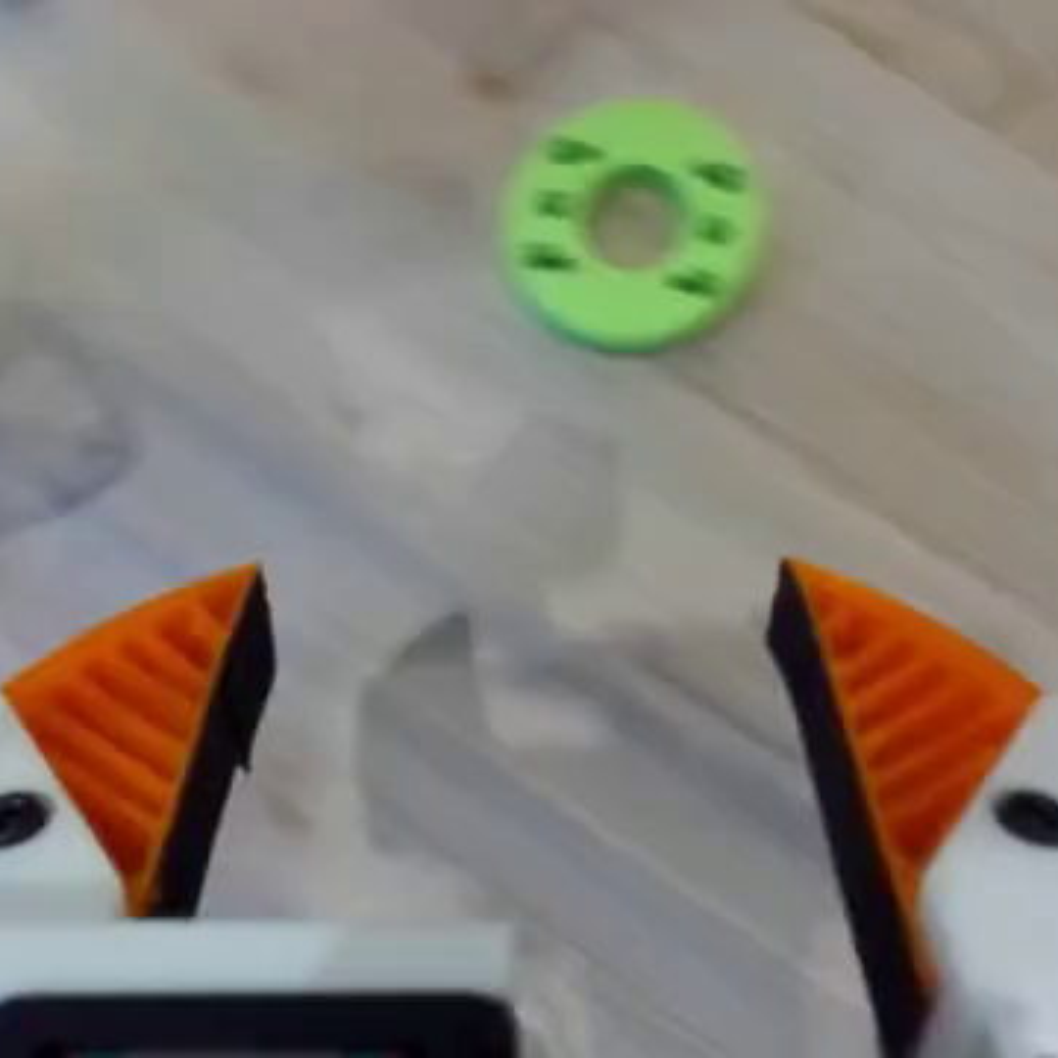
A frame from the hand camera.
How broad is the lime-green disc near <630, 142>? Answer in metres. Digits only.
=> 0.089
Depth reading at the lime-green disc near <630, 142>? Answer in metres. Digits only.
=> 0.367
